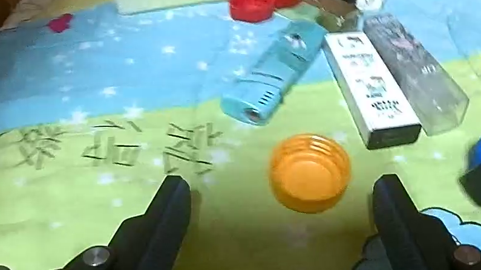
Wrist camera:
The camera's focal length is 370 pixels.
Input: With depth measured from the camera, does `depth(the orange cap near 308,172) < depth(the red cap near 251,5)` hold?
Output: yes
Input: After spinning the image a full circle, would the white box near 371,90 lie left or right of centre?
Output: right
